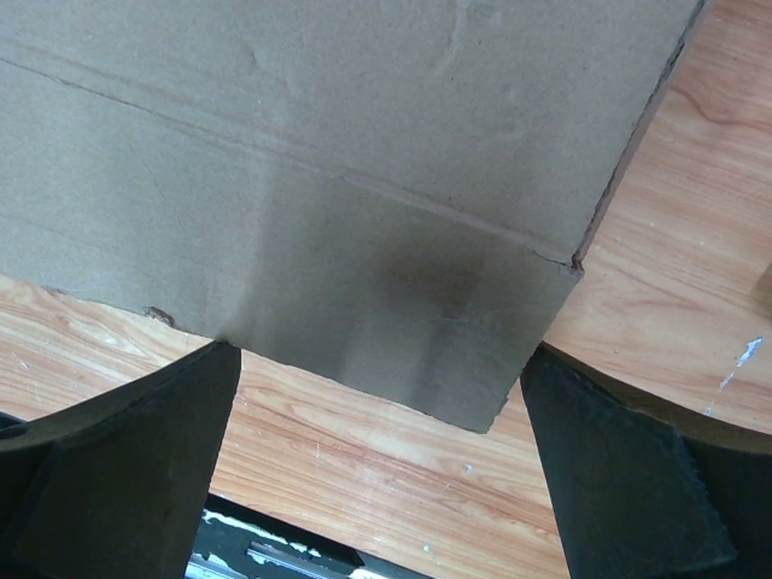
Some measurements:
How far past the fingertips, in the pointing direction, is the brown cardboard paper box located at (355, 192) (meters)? about 0.009 m
